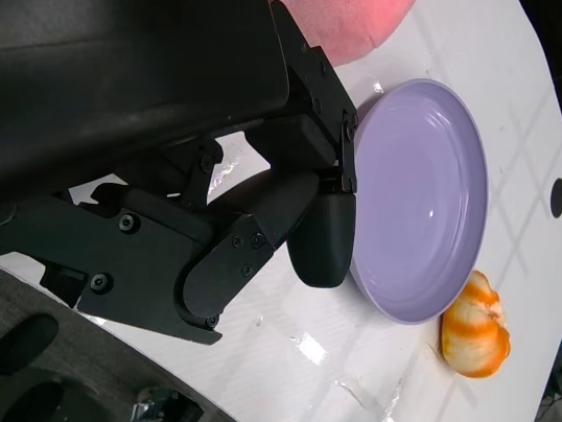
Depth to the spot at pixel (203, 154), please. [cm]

13.2 centimeters.

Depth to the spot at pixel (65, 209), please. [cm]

7.6 centimeters.

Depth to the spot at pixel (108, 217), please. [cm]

8.2 centimeters.

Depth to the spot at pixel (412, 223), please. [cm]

36.7 centimeters.

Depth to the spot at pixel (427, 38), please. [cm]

37.1 centimeters.

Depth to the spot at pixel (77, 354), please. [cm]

80.5 centimeters.

